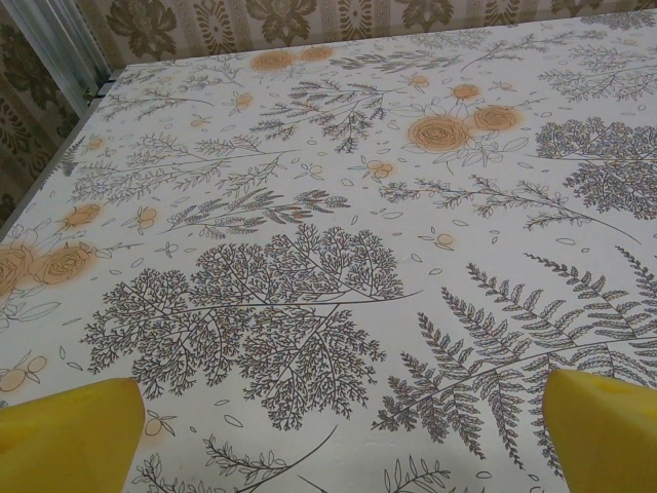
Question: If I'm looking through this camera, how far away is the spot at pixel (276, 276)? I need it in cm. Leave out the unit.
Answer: 20.5

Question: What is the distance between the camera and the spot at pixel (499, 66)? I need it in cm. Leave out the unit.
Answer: 31.3

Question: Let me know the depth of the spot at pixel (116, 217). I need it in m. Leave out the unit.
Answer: 0.248

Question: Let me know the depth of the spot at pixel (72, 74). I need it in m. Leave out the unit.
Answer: 0.404

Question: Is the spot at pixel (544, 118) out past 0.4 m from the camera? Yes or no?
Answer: No

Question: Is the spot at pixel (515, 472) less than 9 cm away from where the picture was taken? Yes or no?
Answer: No

